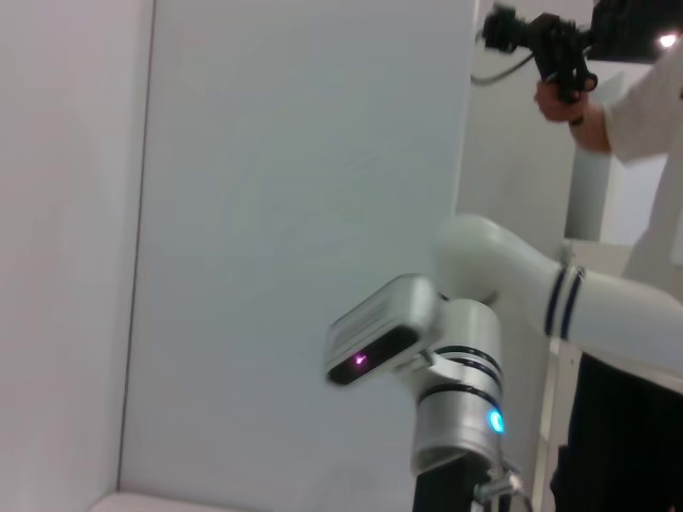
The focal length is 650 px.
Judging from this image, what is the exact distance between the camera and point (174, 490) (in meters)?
0.846

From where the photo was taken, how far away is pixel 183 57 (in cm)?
81.1

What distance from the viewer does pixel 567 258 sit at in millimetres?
1940

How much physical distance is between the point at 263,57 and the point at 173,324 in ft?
1.159

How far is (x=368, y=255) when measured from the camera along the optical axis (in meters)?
0.795

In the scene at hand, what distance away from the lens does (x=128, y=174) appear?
2.587ft

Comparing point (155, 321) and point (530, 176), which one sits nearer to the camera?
point (155, 321)

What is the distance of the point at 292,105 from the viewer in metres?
0.797

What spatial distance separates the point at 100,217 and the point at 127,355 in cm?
19.8

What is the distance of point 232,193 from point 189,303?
0.150m

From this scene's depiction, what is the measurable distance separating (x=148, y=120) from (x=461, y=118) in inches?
15.19

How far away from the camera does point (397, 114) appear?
782mm

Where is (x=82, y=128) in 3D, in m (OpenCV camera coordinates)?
(-0.262, -0.136, 0.681)

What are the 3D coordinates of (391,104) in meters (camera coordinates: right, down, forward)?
(0.068, -0.187, 0.782)

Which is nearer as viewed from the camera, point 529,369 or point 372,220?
point 372,220

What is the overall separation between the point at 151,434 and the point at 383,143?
1.557 feet

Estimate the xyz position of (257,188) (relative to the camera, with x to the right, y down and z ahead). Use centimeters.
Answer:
(-9.6, -8.9, 80.8)

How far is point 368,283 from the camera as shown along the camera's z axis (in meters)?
0.796

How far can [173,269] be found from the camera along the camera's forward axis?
826mm

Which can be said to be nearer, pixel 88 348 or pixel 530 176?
pixel 88 348

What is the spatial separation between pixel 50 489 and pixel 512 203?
58.70 inches
